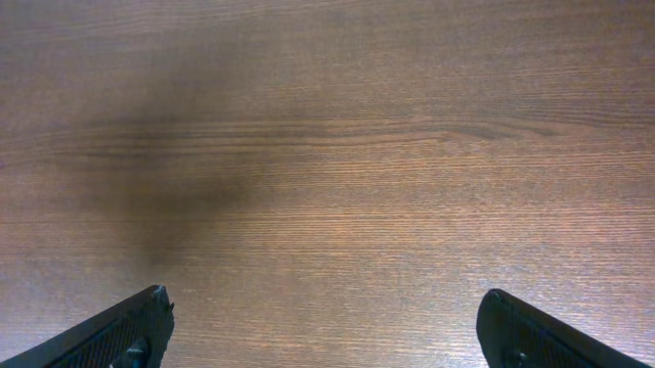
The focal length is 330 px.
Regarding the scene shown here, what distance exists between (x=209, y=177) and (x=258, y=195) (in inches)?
2.21

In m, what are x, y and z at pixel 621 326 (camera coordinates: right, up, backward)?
(0.227, -0.110, -0.251)

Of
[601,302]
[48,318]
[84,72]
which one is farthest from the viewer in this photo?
[84,72]

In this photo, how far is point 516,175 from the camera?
0.30m

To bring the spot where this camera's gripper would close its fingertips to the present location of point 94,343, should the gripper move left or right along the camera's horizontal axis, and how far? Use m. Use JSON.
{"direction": "left", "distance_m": 0.045}

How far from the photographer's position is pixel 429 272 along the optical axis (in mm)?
280

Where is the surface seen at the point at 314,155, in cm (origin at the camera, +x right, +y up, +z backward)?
(-1.0, 2.6, -32.6)

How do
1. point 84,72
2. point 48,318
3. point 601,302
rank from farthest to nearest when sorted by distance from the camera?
point 84,72 > point 48,318 > point 601,302

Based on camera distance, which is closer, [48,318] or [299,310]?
[299,310]

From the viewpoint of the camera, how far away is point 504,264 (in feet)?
0.90

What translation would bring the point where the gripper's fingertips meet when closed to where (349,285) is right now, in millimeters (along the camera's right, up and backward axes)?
(22, -53, -189)

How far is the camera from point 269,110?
0.35 metres

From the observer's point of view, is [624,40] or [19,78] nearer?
[624,40]

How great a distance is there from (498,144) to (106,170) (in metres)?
0.40

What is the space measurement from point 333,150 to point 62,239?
28.5cm

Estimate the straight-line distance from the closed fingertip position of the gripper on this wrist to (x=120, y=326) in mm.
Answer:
50

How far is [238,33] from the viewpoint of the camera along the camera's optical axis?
1.271 feet

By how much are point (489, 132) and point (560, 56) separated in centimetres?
11.3

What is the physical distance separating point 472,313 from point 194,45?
0.40m

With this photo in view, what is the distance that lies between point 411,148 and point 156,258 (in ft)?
0.86

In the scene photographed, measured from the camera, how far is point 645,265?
0.26m

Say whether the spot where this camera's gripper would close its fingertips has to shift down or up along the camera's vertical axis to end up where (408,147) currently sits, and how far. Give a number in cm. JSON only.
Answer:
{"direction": "up", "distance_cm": 6.8}

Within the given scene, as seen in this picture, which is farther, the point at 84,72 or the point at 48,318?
the point at 84,72

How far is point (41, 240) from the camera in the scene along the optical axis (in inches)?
13.08

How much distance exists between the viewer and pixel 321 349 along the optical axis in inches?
10.67

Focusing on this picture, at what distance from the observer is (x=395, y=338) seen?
267 mm

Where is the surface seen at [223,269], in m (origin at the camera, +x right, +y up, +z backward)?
(-0.091, -0.079, -0.301)
